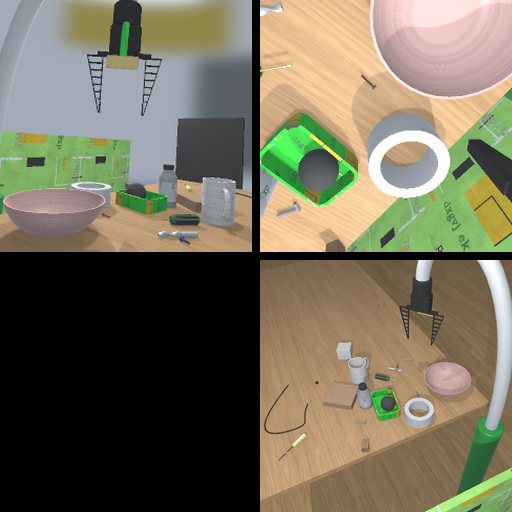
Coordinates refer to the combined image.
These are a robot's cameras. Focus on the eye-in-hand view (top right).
How much farther from the viewer is the tray at pixel (296, 147) than the bowl at pixel (463, 0) (cm)? Number only.
=> 6.6
How much farther from the viewer is the spot at (505, 224) than the spot at (353, 52) (cm)? Number only.
=> 30.6
the depth at the spot at (401, 123) (cm)? Number only.
=> 31.9
depth from camera for the ball at pixel (318, 170)
(in cm) Number only.
=> 30.7
